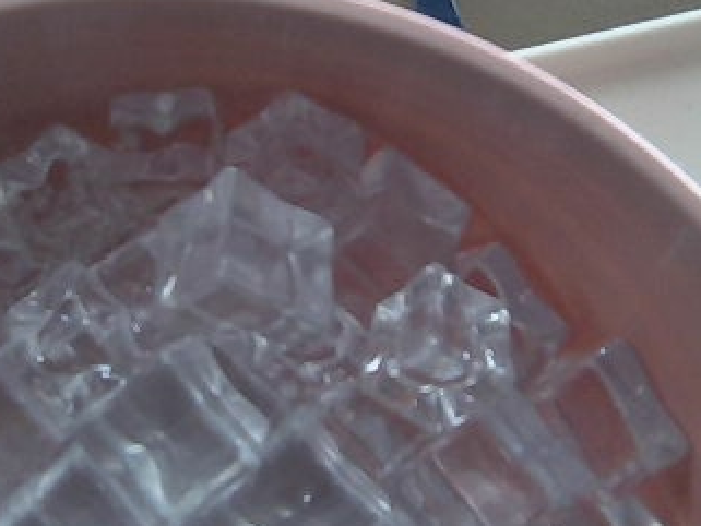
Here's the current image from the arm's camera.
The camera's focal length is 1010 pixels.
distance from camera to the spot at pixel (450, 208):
185 mm
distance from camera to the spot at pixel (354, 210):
180 mm
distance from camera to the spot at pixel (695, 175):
228 mm
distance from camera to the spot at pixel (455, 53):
145 mm
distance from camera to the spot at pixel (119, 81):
167 mm
